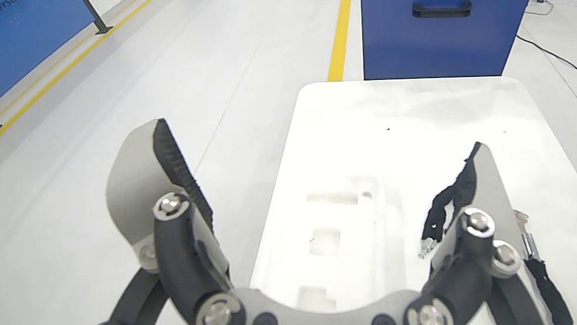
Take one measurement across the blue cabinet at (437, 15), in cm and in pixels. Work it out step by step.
Physical size ≈ 40.5 cm
Endpoints: (361, 18), (524, 13)
Apparent size = √((524 − 361)² + (18 − 13)²) = 163 px
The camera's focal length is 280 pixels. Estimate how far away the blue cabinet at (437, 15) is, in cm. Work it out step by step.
Distance = focal length × physical size / apparent size = 280 × 40.5 / 163 = 69.6 cm
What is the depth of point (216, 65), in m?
2.090
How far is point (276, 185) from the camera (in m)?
0.550
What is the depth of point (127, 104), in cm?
190.2
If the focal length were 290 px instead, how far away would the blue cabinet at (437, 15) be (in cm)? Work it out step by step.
Distance = focal length × physical size / apparent size = 290 × 40.5 / 163 = 72.1 cm
